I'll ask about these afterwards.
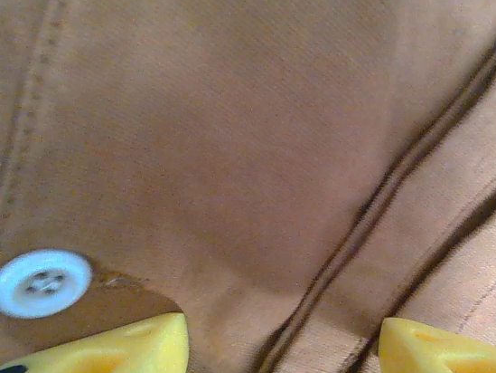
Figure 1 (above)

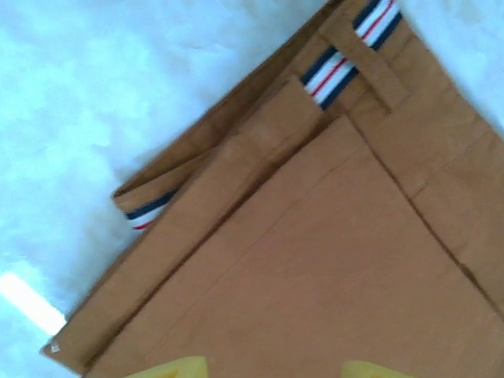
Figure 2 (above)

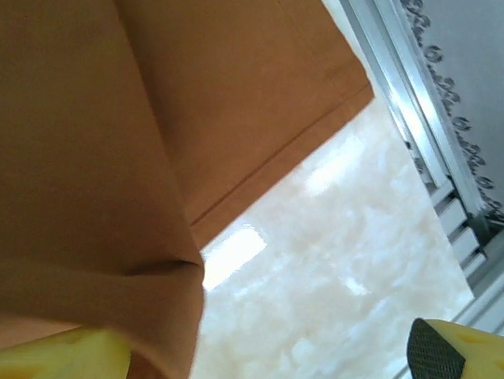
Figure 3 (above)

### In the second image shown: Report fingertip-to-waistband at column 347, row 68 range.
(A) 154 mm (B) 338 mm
A

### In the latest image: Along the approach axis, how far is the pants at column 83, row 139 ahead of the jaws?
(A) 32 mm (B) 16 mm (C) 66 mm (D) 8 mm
C

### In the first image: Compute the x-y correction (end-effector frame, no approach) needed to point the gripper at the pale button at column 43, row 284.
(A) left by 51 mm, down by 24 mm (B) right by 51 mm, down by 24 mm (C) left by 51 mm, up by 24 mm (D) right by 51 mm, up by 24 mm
C

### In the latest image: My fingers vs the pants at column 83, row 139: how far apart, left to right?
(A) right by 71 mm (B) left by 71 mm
B

